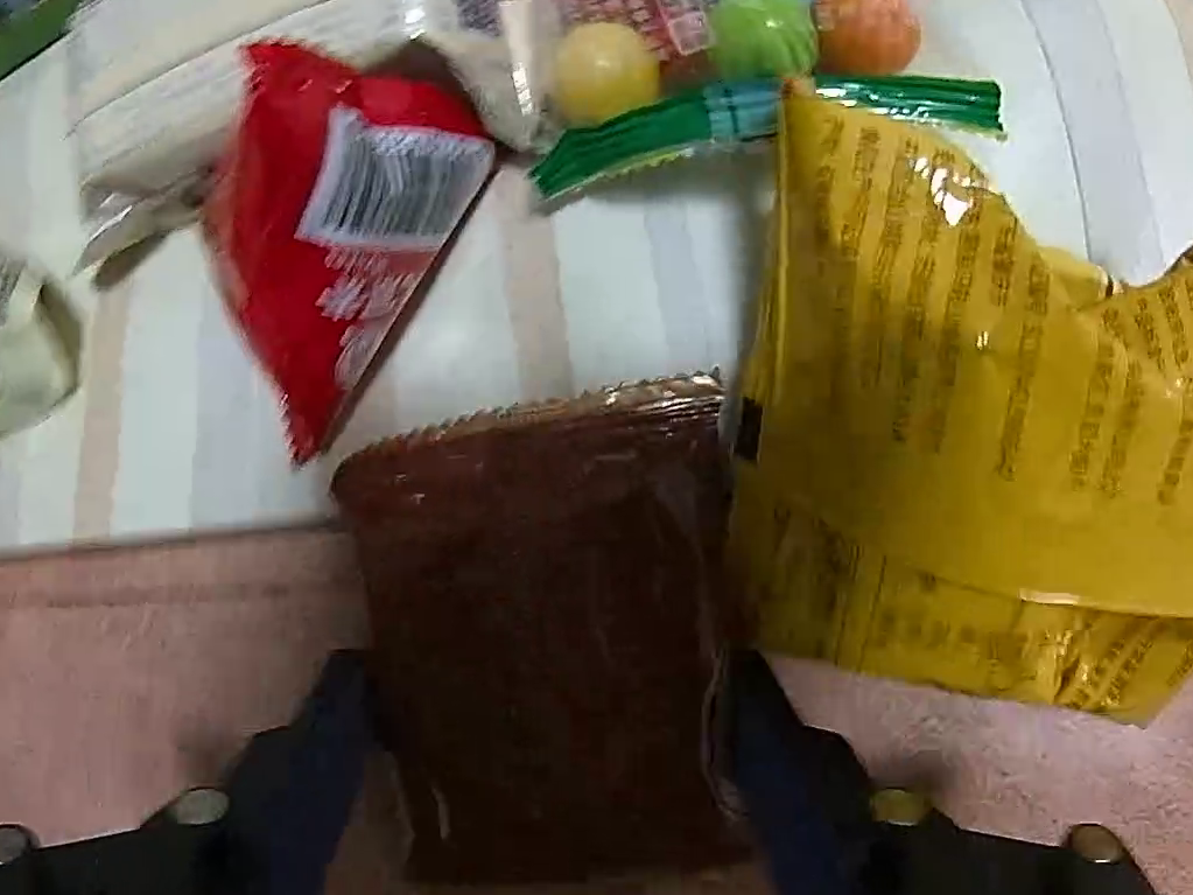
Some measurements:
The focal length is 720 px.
**With col = int(2 * x / width), which index would the red packet at pixel <342, 235> get, column 0 or column 1?**
column 0

**Coming at the red packet at pixel <342, 235> from the side opposite the dark brown packet at pixel <551, 599>: is that the left or right in the camera image?**
left

**Plotting raw top-origin pixel (x, y) centers on a standard y-up chart, which point sits nearer the chart's bottom, the red packet at pixel <342, 235> or the dark brown packet at pixel <551, 599>?**
the red packet

**If the picture loses rows of pixels from its bottom, does the dark brown packet at pixel <551, 599> outlast the red packet at pixel <342, 235>?**
no

